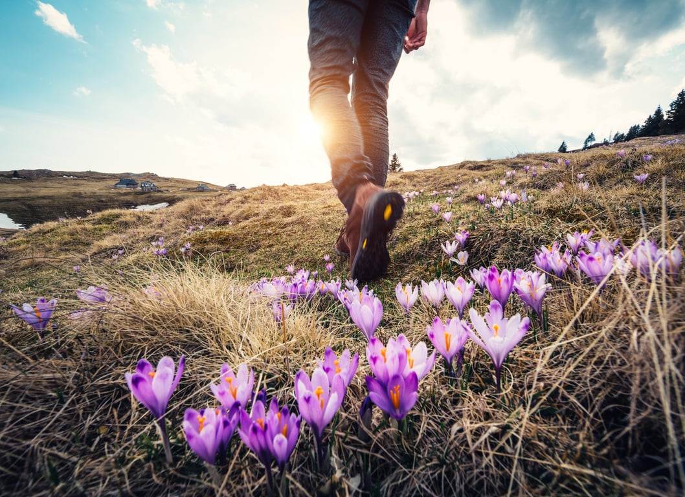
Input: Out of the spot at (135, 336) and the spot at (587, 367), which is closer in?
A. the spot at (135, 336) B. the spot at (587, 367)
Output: B
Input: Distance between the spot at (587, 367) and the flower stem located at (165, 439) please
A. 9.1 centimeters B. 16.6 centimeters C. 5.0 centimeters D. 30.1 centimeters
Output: D
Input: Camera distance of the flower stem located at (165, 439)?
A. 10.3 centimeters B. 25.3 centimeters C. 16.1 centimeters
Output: B
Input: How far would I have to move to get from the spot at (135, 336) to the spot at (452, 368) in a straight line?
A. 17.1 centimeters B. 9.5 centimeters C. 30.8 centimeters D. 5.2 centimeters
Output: C
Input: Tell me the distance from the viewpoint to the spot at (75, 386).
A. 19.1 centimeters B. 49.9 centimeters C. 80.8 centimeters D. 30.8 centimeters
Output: D
